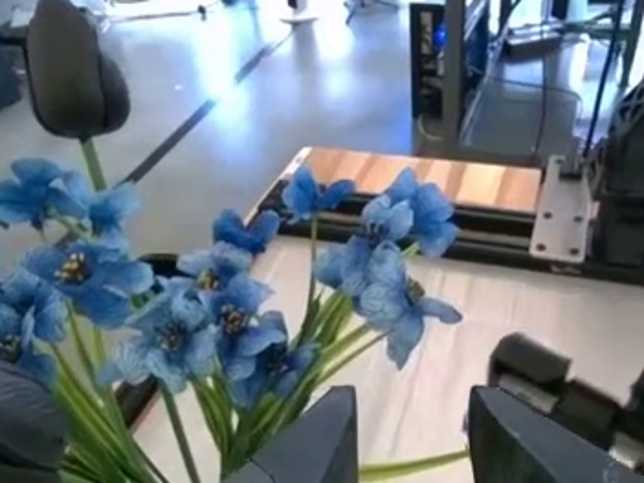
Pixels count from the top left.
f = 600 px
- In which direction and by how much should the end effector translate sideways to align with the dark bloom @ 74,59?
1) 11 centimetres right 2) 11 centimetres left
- 2
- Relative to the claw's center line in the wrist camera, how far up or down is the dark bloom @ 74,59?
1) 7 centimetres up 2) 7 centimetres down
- 1
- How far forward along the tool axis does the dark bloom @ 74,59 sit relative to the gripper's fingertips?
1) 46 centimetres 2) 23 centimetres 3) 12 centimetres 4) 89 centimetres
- 3
